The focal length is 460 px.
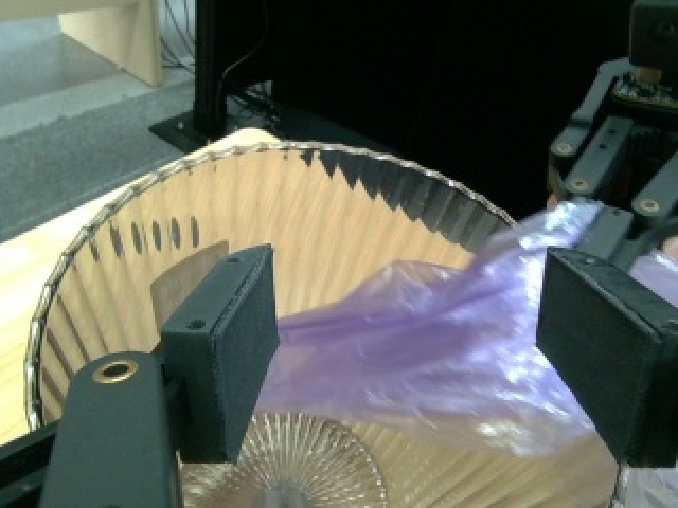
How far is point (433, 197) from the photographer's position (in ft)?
0.792

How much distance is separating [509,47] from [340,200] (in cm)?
101.2

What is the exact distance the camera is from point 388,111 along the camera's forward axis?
1367 millimetres

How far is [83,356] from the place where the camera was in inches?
6.51

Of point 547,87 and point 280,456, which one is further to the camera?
point 547,87

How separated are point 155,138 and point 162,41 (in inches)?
20.67

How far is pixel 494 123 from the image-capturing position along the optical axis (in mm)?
1174

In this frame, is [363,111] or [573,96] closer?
[573,96]

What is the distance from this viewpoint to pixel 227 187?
8.92 inches

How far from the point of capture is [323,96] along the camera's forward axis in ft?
4.920

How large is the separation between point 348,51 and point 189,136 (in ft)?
2.201

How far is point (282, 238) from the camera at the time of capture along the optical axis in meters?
0.256

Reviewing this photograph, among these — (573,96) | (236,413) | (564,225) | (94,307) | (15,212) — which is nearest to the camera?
(236,413)

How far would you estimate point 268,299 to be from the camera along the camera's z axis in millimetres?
94

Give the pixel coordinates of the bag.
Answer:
[418, 360]

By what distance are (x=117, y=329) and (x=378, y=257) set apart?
5.39 inches

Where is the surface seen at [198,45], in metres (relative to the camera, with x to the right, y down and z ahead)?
(-0.456, -0.679, 1.522)

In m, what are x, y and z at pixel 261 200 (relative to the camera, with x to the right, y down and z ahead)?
(-0.040, -0.028, 0.240)
